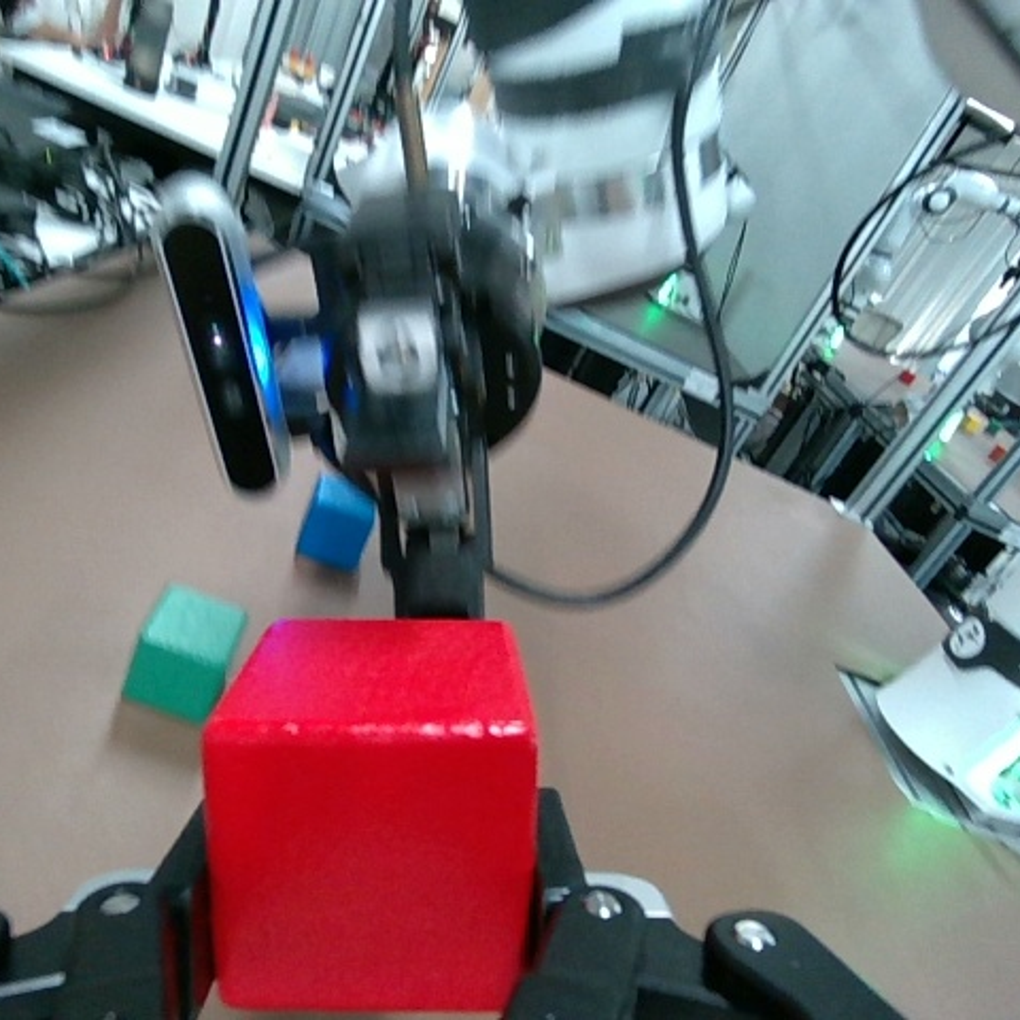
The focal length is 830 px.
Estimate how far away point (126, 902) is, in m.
0.117
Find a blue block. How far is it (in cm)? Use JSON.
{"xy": [338, 519], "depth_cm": 64.6}
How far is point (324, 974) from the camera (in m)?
0.127
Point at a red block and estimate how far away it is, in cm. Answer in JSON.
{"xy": [368, 749], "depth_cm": 12.3}
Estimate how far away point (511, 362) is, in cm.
30.3
